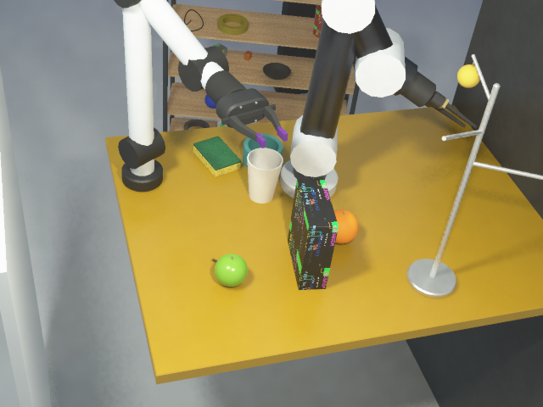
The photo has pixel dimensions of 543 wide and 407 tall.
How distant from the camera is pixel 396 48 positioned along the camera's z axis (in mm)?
1639

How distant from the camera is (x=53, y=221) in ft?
9.863

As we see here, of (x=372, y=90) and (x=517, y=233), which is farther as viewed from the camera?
(x=517, y=233)

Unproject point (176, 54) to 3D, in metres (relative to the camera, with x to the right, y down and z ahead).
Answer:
(-0.194, -0.305, 1.601)

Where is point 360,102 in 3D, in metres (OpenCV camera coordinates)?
(0.435, -0.497, 3.826)

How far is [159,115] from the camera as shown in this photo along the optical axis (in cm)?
358.5

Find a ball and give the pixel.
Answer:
(467, 76)

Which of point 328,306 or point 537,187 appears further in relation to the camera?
point 537,187

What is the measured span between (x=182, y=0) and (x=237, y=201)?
9.428ft

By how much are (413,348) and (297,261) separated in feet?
3.892

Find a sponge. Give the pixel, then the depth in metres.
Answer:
[216,156], 1.904 metres

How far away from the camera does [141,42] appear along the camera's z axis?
1.585m

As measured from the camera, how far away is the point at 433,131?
211.8 centimetres

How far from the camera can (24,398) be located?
1.365 metres

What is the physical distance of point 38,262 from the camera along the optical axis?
2.843 m

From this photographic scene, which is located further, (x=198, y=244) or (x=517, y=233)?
(x=517, y=233)

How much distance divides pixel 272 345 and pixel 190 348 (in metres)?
0.160

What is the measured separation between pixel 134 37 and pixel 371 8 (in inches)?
18.74

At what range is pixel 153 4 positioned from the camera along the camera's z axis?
1530 millimetres
